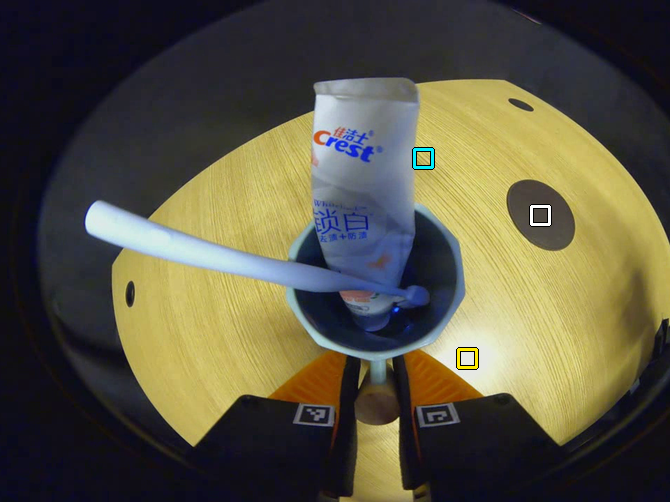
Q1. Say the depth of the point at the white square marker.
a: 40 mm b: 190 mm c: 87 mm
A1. b

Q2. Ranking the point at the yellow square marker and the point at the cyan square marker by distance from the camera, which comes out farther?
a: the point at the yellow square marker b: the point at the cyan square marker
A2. b

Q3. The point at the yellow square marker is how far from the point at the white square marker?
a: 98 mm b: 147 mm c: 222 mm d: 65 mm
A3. c

